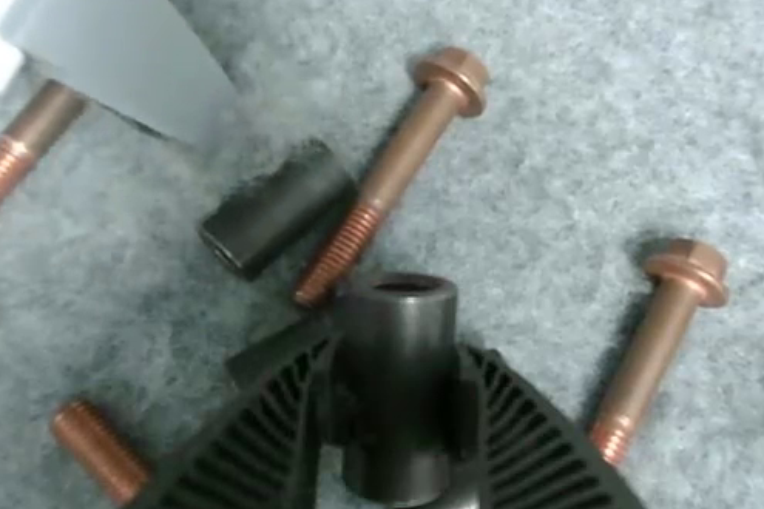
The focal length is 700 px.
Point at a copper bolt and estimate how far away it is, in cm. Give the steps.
Pixel: (689, 272)
Edges: (598, 416), (709, 246)
Size in the image = √((709 - 598)² + (416 - 246)²) = 203 px
Physical size ≈ 4.6 cm
Depth = focal length × physical size / size in the image = 700 × 4.6 / 203 = 15.9 cm
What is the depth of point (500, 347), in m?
0.16
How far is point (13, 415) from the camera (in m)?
0.14
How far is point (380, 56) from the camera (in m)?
0.18
